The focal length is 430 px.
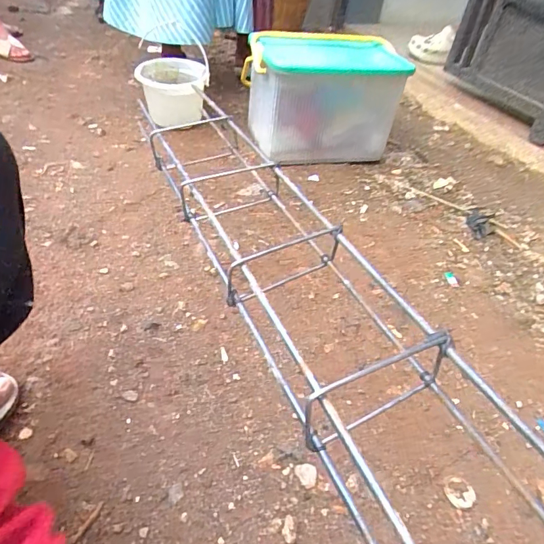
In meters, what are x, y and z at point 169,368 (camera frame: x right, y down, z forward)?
(-0.144, 0.136, 0.609)

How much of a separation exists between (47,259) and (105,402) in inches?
12.62

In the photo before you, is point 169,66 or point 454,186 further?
point 169,66

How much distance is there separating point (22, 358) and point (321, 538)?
17.84 inches

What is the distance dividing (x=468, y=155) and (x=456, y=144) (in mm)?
61

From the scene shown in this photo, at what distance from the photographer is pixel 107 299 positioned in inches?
27.35

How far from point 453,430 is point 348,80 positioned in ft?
2.454

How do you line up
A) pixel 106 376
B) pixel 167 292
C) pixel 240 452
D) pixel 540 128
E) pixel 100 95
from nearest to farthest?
pixel 240 452, pixel 106 376, pixel 167 292, pixel 540 128, pixel 100 95

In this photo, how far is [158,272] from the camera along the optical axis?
0.750 meters

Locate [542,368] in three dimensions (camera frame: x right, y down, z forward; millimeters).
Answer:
(406, 145, 651)

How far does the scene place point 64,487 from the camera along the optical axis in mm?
482

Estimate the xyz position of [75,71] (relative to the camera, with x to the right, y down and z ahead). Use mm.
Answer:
(-648, -661, 1430)

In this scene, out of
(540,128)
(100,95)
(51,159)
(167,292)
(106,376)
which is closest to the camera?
(106,376)

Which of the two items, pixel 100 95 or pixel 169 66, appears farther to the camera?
pixel 100 95

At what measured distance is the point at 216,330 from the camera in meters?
0.664

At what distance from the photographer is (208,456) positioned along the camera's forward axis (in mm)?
522

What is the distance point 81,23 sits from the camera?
1.925 metres

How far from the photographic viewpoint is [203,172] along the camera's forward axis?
995 millimetres

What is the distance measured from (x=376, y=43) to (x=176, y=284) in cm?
72.0

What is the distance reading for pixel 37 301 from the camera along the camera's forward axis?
0.673 meters

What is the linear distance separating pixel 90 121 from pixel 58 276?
24.02 inches

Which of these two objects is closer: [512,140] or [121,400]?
[121,400]

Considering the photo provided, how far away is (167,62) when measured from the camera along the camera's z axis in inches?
45.90
